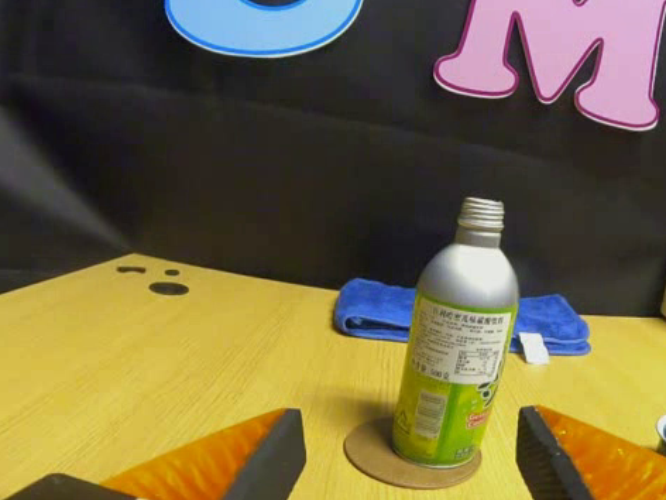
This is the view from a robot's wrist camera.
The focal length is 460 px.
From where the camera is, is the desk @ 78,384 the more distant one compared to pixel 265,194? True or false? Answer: False
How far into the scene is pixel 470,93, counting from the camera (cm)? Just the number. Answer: 51.9
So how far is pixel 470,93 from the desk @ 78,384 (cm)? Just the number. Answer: 55.2
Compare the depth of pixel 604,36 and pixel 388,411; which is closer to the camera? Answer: pixel 388,411
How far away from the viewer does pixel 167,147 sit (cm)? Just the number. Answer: 58.4
